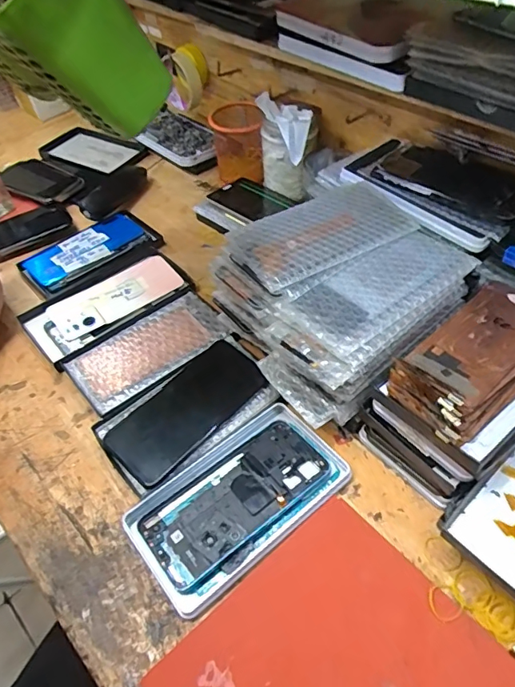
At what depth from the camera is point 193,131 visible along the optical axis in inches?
32.13

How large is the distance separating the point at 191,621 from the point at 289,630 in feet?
0.24

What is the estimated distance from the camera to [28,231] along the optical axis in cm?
67.2

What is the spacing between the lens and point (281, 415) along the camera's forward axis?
480mm

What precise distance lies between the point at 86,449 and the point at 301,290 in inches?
10.01

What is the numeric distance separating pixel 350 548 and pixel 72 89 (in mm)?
396

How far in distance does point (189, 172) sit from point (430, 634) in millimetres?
686

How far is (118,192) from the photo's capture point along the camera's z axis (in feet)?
2.42

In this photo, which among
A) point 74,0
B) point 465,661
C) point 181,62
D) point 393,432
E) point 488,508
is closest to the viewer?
point 74,0

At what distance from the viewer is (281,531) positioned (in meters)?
0.41

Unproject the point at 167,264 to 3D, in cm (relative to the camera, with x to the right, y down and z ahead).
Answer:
(-11.7, -10.3, 63.5)

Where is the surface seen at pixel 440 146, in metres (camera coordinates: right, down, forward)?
(0.206, -0.222, 0.548)

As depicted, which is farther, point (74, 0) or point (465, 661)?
point (465, 661)

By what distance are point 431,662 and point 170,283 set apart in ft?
1.51

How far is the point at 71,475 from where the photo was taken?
451 mm

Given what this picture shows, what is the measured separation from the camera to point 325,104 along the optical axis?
645 mm

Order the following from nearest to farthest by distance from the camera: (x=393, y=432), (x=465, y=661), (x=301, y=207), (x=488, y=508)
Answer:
(x=465, y=661), (x=488, y=508), (x=393, y=432), (x=301, y=207)

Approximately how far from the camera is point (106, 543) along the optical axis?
40.8 cm

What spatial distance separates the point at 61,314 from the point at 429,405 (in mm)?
428

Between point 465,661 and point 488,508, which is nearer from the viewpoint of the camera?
point 465,661

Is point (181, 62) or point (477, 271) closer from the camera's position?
point (477, 271)

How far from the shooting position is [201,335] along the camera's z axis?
540 millimetres

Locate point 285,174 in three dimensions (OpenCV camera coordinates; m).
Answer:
(0.038, -0.233, 0.674)
